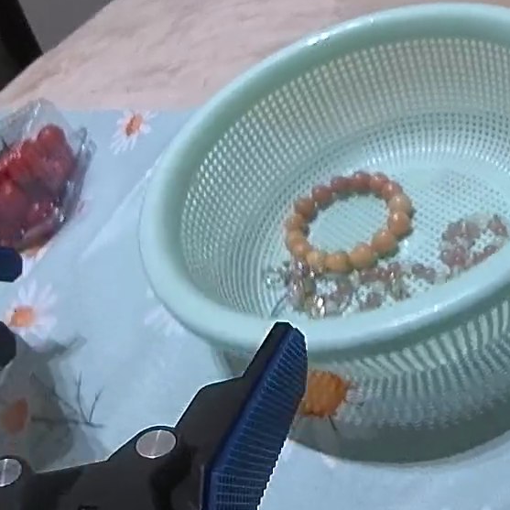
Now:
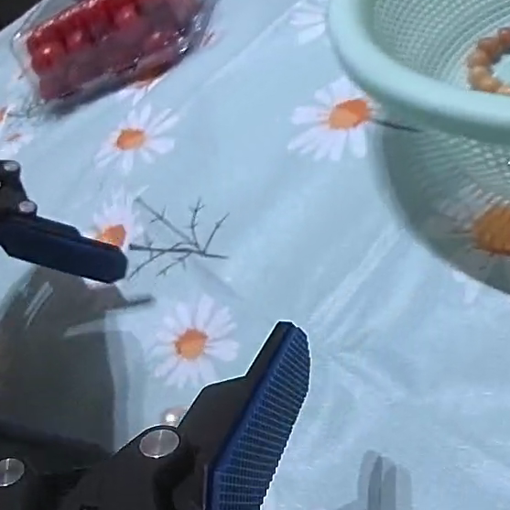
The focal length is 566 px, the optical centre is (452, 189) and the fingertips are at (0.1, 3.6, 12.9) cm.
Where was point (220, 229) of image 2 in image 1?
[99, 401]
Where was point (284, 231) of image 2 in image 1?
[147, 402]
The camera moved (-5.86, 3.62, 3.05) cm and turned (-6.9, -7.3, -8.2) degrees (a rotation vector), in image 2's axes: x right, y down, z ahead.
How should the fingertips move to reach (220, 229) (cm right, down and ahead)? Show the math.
Match in image 1: (99, 401)
Lens distortion: too large to triangulate
Depth: about 23.4 cm
Right of the camera: about -10.2 cm
Down from the camera: about 1.7 cm
From the fingertips = (right, down, depth) - fingertips = (-10.2, 1.7, 23.4) - (0.1, 3.6, 12.9) = (-10.3, -1.9, 10.5) cm
Would closing now pinch that exact spot? no
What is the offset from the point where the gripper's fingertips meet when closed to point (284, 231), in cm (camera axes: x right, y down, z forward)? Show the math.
Match in image 1: (147, 402)
Lens distortion: too large to triangulate
Depth: about 22.8 cm
Right of the camera: about -7.0 cm
Down from the camera: about 1.7 cm
From the fingertips = (right, down, depth) - fingertips = (-7.0, 1.7, 22.8) - (0.1, 3.6, 12.9) = (-7.1, -1.9, 9.9) cm
Would closing now pinch that exact spot? no
